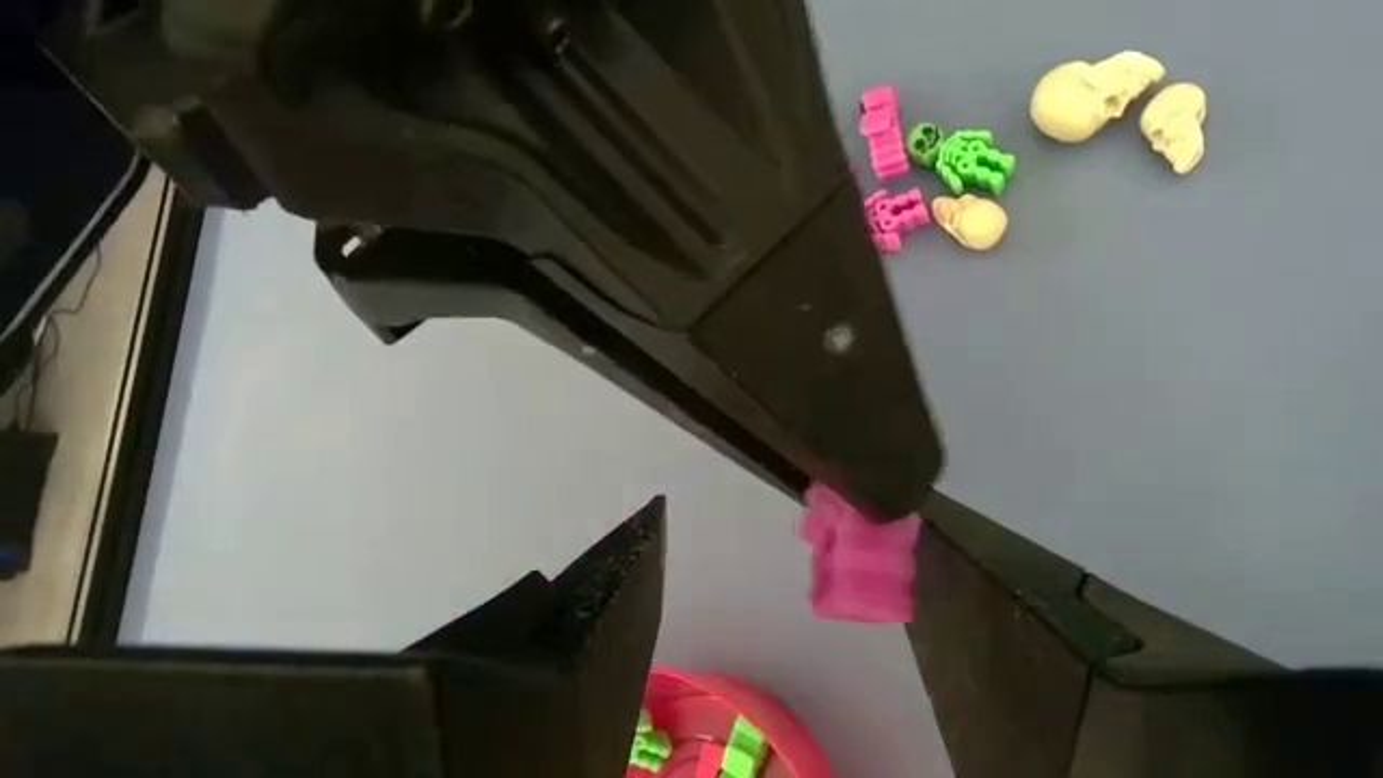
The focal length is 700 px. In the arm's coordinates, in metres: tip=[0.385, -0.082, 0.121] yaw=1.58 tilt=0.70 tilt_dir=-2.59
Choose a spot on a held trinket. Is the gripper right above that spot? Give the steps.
Held trinket: pixel (858, 556)
Spot straight below the gripper: (891, 541)
Offset right in the picture ≈ 0.017 m (measured in the arm's xy plane; from this camera angle, the point appears left of the landing spot)
Offset up in the picture ≈ -0.006 m
Picture right, in the arm's axes = (cos(yaw), sin(yaw)) = (cos(1.58), sin(1.58)) = (-0.009, 1.000)
Picture up, in the arm's axes = (-sin(yaw), cos(yaw)) = (-1.000, -0.009)
Move = offset right × picture right + offset up × picture up = 0.017 × (-0.009, 1.000) + (-0.006) × (-1.000, -0.009) = (0.006, 0.017) m
New position = tip + move = (0.385, -0.082) + (0.006, 0.017) = (0.391, -0.065) m
Length of the move = √(0.006² + 0.017²) = 0.018 m
Lined up (within 0.02 m)? 0.018 < 0.02, so yes
